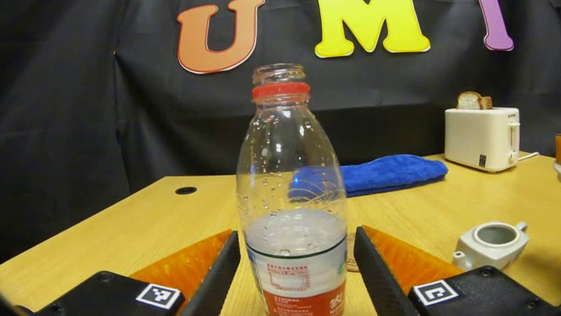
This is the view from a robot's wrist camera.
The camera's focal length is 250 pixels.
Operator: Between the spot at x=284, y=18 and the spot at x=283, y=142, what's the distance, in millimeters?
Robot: Approximately 610 millimeters
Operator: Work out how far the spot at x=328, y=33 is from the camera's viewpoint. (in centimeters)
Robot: Approximately 54.0 centimeters
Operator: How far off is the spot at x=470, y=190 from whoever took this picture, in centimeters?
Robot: Approximately 33.3 centimeters
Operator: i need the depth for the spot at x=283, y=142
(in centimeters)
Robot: Approximately 11.0 centimeters
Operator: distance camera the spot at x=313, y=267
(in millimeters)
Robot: Approximately 108 millimeters
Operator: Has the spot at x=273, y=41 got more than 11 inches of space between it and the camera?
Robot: Yes
